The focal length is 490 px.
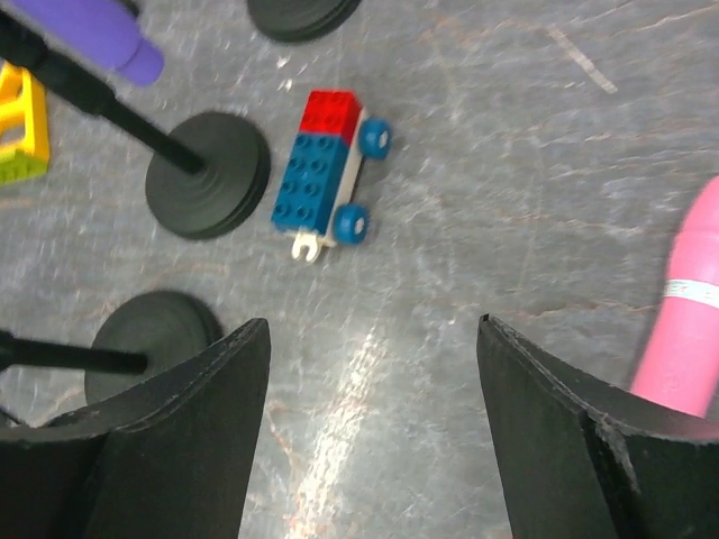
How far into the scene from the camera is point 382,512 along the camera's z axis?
28.5 cm

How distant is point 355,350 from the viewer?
1.040 feet

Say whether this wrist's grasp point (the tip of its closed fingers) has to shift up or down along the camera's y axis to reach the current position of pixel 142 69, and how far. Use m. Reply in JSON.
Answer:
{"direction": "up", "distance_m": 0.124}

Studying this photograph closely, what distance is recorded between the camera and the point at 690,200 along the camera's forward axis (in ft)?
0.886

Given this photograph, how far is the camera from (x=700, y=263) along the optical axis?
0.229 m

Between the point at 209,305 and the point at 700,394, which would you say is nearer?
the point at 700,394

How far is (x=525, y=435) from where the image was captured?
0.100m

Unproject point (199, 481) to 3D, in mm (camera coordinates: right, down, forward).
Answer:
(-29, 39, 90)

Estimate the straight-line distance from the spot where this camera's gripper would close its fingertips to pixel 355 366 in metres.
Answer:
0.171

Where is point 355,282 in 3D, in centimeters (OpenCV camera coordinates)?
(-0.2, 0.9, 33.0)

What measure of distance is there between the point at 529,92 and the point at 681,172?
4.21 inches

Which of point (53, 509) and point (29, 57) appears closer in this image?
point (53, 509)

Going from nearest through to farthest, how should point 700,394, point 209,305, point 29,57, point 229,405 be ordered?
point 229,405 → point 700,394 → point 29,57 → point 209,305

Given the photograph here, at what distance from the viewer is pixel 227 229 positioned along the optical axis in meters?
0.373

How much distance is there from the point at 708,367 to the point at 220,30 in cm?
44.7

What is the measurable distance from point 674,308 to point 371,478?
0.633 ft

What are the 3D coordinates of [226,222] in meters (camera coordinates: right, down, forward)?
(-0.099, -0.035, 0.368)

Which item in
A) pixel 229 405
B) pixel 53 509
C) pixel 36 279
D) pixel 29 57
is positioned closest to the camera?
pixel 53 509

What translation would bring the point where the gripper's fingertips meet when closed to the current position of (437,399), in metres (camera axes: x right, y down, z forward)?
(0.043, 0.061, 0.141)

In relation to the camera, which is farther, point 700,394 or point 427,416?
point 427,416

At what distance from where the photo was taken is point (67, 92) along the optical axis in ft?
0.905

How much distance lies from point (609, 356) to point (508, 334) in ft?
0.584

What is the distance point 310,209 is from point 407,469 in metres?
0.167

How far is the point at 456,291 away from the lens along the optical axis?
30.4cm

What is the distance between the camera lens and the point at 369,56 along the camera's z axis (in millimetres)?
375

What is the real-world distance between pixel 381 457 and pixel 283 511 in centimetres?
7.3

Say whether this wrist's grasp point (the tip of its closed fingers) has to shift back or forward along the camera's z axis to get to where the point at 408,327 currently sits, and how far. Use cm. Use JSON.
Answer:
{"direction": "forward", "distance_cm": 15.9}
